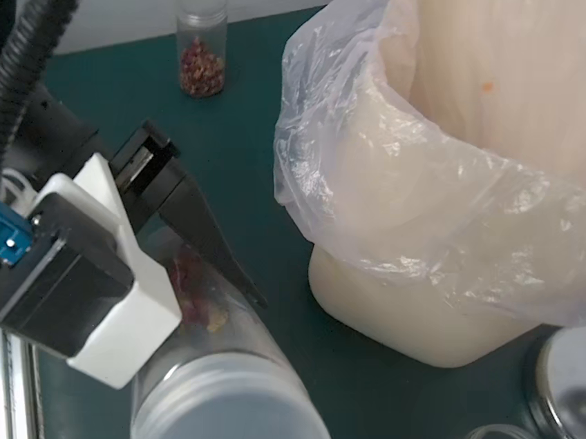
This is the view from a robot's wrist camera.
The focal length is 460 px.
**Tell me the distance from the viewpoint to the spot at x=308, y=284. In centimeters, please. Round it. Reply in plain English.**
Seen from the camera, the spot at x=308, y=284 lies at a depth of 52 cm.

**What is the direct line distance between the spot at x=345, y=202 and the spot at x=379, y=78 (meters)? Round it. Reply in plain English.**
The Euclidean distance from the spot at x=345, y=202 to the spot at x=379, y=78 measures 0.07 m.

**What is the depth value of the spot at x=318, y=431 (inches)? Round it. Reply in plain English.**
From the lens, the spot at x=318, y=431 is about 5 in away.

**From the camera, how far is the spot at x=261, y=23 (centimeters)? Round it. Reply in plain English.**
The range from the camera to the spot at x=261, y=23 is 76 cm.

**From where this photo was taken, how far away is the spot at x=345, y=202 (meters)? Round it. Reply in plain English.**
From where the picture was taken, the spot at x=345, y=202 is about 0.31 m away.

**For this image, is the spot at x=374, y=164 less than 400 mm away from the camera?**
Yes

